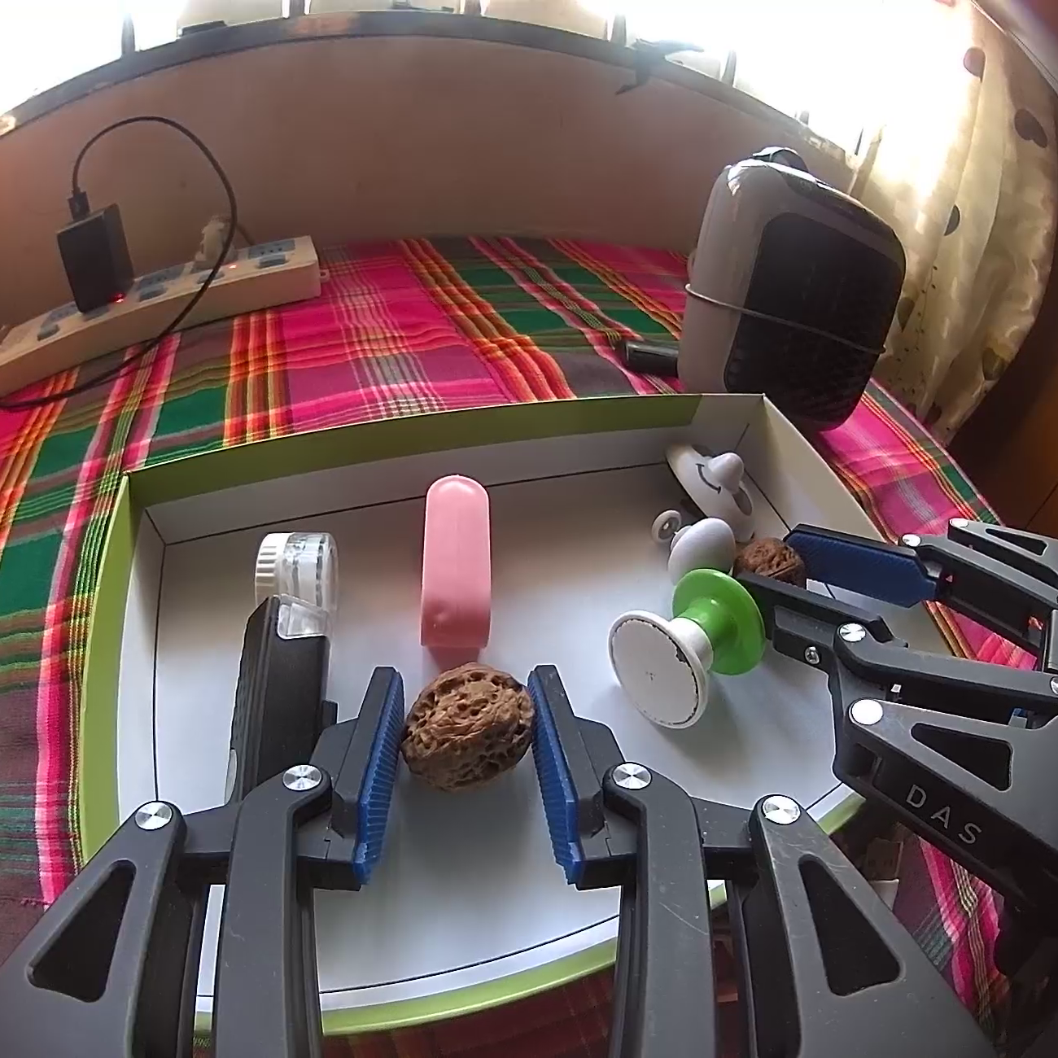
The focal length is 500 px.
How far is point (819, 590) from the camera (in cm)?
15.8
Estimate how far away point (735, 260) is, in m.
0.161
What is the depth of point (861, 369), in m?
0.182
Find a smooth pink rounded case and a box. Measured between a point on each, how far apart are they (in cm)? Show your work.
Smooth pink rounded case: pixel (456, 562), depth ~ 12.7 cm
Box: pixel (111, 570), depth ~ 10.9 cm
Gap in the image plane ~ 9.1 cm
Depth gap = 12.7 - 10.9 = 1.8 cm
Straight-line distance = sqrt(gap in the image plane**2 + depth gap**2) = sqrt(9.1**2 + 1.8**2) = 9.3 cm
